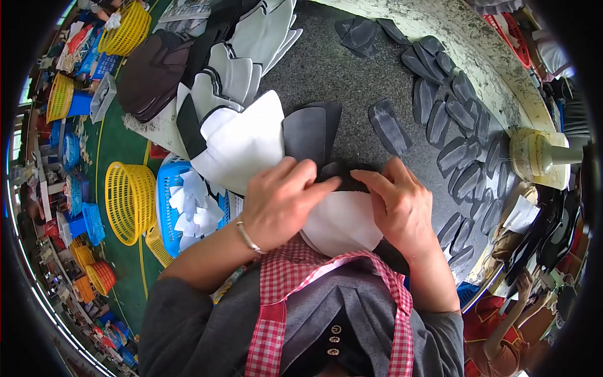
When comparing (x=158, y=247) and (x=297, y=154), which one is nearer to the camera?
(x=297, y=154)

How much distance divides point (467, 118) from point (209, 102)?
0.45 meters

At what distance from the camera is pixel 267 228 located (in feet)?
0.73

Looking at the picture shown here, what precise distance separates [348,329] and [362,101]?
30.9 centimetres

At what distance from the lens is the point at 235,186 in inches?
11.73

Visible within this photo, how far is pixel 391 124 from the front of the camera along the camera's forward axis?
262mm

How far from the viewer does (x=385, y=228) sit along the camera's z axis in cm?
23.2

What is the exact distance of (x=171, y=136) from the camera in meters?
0.31

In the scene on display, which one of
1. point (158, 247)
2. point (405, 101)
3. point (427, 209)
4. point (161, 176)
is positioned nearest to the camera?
point (427, 209)

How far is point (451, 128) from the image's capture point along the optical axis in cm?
25.0

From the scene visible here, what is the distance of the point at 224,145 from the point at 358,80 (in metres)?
0.23

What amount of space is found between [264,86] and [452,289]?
0.45m

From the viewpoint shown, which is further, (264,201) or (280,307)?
(264,201)

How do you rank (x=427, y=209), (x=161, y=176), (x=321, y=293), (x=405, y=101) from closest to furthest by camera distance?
1. (x=321, y=293)
2. (x=427, y=209)
3. (x=405, y=101)
4. (x=161, y=176)

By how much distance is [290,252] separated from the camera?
11.33 inches

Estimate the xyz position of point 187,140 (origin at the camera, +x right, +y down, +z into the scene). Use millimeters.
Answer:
(-195, -83, 285)

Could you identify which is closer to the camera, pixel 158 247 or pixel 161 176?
pixel 161 176

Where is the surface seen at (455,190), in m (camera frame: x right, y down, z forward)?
(0.284, 0.004, 0.270)

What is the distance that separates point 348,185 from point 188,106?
29.9cm

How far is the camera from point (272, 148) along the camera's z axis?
0.890 ft

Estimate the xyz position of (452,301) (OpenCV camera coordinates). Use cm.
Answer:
(25.8, 19.2, 20.7)

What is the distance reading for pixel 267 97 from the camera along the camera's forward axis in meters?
0.23

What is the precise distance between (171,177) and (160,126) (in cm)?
65.8
